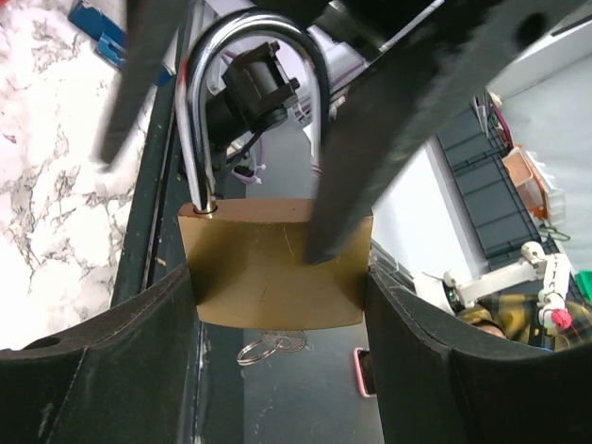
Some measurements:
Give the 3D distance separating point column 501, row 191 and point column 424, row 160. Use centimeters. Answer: about 52.3cm
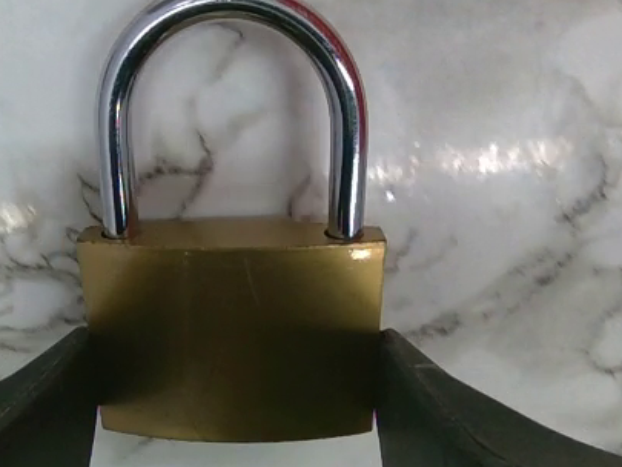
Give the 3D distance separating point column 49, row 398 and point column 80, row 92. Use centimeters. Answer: about 6.4cm
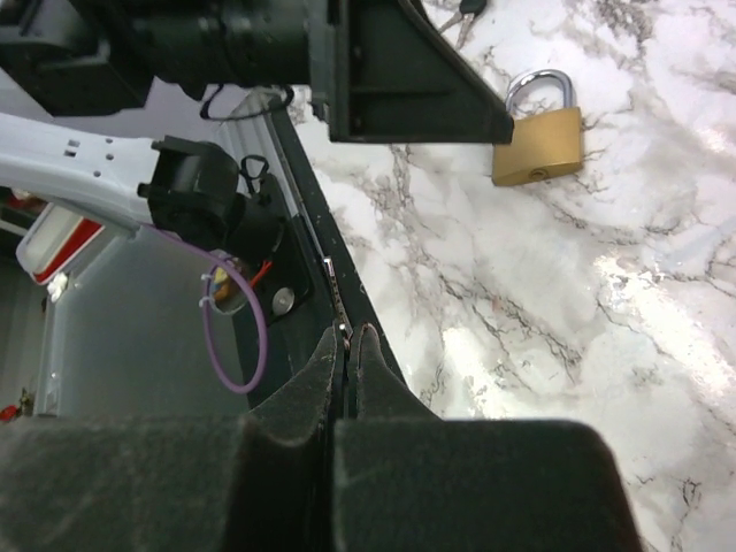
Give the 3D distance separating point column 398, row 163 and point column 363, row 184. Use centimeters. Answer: about 4.2cm
